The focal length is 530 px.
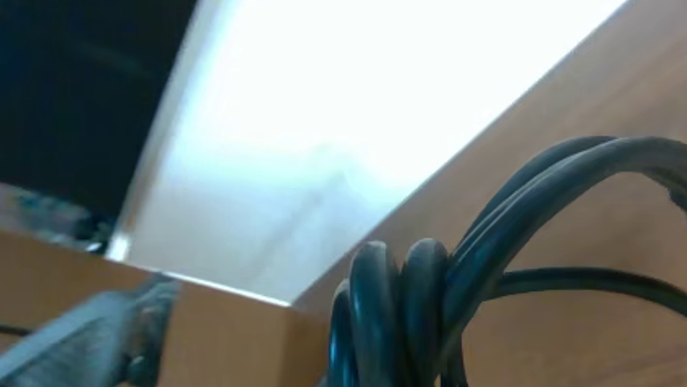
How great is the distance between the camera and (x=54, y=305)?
3.247 feet

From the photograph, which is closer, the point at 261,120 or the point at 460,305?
the point at 460,305

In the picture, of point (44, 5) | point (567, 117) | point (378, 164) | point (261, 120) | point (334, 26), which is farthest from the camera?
point (44, 5)

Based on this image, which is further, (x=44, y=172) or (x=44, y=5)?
(x=44, y=5)

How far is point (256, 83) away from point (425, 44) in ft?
0.728

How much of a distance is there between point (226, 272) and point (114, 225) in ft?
0.776

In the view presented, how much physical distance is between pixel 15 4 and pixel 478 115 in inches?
43.94

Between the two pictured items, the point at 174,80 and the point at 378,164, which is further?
the point at 378,164

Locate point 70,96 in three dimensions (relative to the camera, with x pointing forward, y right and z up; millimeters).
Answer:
(1196, -583, 208)

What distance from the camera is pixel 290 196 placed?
879mm

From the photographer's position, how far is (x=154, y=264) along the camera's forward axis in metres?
1.103

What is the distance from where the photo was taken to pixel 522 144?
2.071 feet

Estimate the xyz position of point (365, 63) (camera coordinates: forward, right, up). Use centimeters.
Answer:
(65.4, 2.9, 15.9)

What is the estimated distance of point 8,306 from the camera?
3.129ft

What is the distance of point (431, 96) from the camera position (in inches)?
26.96

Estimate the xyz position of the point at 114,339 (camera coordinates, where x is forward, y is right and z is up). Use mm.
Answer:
(244, -103, -66)

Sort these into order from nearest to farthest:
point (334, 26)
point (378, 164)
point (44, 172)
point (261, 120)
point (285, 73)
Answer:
point (334, 26)
point (285, 73)
point (261, 120)
point (378, 164)
point (44, 172)

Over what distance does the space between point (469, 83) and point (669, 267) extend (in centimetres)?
34.5

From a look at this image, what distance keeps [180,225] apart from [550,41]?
695mm

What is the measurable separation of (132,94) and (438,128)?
0.826 metres

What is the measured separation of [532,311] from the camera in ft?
1.716

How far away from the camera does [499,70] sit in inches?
25.28

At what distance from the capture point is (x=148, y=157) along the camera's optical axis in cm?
84.8
